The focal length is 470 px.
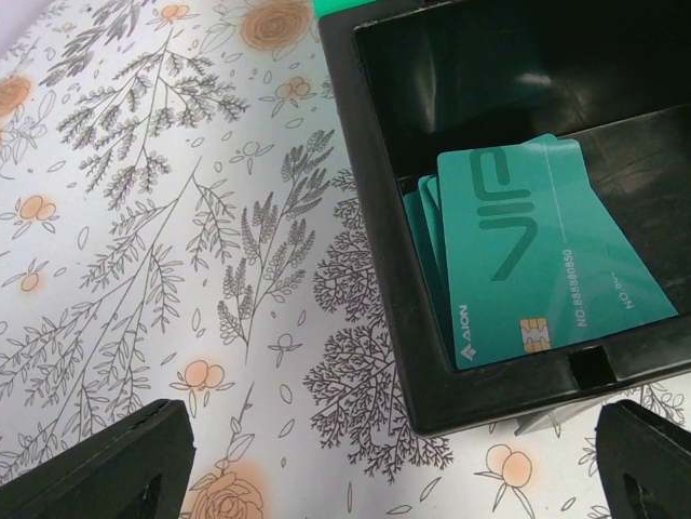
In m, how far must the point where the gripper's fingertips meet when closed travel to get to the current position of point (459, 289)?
0.072

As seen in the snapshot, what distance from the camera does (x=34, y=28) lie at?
1.001 ft

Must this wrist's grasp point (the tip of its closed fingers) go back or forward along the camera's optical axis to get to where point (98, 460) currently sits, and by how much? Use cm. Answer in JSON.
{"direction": "back", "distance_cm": 2.4}

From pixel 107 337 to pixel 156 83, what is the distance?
14.1 cm

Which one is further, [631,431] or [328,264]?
[328,264]

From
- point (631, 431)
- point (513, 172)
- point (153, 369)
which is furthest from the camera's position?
point (153, 369)

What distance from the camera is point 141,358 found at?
19.4 centimetres

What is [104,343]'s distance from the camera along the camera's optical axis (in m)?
0.201

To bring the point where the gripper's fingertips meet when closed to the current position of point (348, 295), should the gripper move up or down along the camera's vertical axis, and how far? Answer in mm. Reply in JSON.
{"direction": "up", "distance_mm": 20}

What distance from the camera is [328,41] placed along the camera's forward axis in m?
0.138

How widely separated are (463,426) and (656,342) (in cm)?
4.2

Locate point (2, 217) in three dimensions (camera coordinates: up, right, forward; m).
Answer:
(0.020, -0.167, 0.243)

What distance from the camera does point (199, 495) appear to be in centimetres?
16.7

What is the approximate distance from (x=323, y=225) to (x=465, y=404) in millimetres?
128

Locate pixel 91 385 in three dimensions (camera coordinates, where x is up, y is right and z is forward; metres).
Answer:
(-0.050, -0.100, 0.194)

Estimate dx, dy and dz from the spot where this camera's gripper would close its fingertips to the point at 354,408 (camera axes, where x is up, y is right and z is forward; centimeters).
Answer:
(-1.9, -0.7, 7.3)

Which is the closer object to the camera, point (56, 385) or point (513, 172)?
point (513, 172)

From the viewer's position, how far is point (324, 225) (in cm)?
20.1

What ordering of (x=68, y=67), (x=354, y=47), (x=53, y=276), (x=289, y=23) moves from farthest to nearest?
(x=68, y=67), (x=289, y=23), (x=53, y=276), (x=354, y=47)

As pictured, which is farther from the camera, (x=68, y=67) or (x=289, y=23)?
(x=68, y=67)

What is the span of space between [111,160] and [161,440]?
19.5cm

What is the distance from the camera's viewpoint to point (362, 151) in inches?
4.51

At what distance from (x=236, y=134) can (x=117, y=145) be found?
0.065 meters

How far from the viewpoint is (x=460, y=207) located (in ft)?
0.555

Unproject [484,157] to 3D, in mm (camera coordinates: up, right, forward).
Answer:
(39, 53, 175)

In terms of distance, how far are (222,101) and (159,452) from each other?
0.199 m

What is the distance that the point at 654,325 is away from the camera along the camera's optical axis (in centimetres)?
8.9
